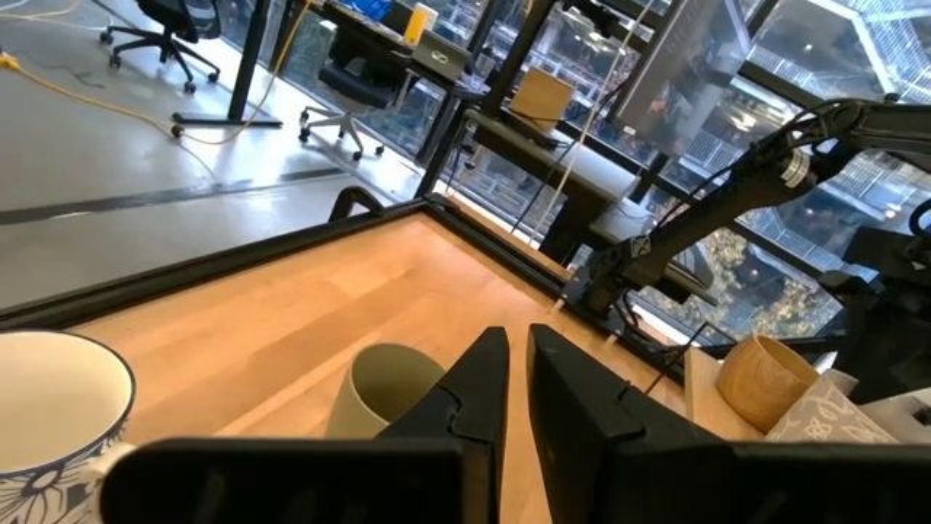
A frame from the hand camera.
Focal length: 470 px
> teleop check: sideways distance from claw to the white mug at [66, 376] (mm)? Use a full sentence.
Measured left/right from the fingertips, the white mug at [66, 376] sits 211 millimetres to the left.
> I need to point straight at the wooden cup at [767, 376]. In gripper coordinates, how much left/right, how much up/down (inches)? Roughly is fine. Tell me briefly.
Move 11 inches to the right and 8 inches down.
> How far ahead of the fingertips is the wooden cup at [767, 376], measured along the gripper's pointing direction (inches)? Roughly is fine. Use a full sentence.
Along the tool axis, the wooden cup at [767, 376] sits beyond the tool tip by 11 inches.
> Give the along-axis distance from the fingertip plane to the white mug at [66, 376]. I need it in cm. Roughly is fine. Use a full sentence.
The axial distance from the jaws to the white mug at [66, 376] is 10 centimetres.
